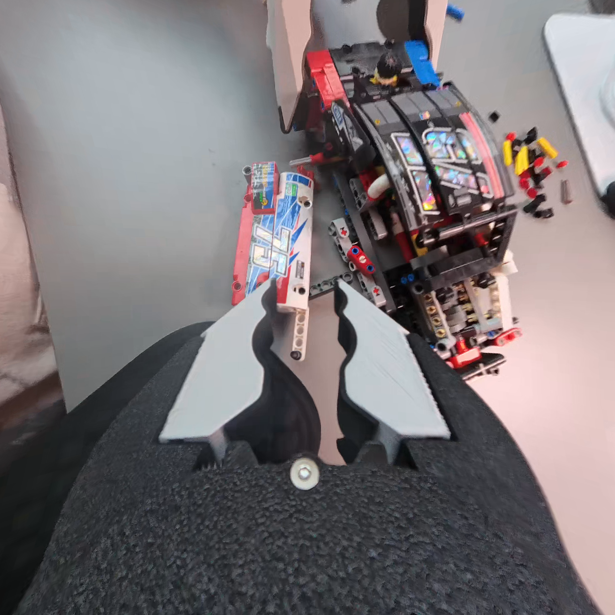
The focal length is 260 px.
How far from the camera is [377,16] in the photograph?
205 millimetres

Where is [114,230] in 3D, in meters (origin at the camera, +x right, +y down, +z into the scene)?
(-0.127, -0.050, 0.169)

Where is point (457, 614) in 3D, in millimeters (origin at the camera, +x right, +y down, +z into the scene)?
(21, 44, 37)

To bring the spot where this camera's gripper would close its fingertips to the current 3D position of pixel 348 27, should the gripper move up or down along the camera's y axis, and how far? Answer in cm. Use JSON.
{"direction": "up", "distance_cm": 23.3}

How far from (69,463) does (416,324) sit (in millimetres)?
214

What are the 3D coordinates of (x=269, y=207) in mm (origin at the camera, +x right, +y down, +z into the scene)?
(-25, -66, 170)

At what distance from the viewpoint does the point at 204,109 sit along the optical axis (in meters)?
0.192

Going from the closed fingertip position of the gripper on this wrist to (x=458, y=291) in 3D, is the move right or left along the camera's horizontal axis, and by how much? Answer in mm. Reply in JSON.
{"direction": "right", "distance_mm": 100}

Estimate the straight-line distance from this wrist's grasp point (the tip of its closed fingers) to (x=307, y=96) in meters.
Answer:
0.126

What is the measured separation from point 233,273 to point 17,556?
6.99 inches

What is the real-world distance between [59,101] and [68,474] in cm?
23.1

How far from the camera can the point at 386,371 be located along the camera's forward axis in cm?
7.9

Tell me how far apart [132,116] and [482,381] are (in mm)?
327

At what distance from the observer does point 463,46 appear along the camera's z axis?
0.252m

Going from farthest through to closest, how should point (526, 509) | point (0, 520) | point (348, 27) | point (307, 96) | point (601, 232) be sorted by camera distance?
point (601, 232), point (348, 27), point (307, 96), point (0, 520), point (526, 509)

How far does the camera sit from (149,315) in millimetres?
167

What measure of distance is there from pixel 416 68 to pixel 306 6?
0.263 ft

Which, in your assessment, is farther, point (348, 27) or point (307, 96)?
point (348, 27)

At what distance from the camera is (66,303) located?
0.158 metres

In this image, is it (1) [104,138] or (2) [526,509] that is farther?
(1) [104,138]

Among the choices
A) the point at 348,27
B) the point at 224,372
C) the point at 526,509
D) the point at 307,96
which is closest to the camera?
the point at 526,509

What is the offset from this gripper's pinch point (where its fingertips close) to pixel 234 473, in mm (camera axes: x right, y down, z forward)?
(-14, 48, -101)

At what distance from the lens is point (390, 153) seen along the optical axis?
0.140 m

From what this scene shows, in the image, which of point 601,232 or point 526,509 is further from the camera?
point 601,232

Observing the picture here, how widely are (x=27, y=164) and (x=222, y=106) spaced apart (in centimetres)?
13.3

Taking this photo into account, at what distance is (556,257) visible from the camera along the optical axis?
0.782ft

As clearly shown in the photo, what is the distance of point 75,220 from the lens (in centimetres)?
16.5
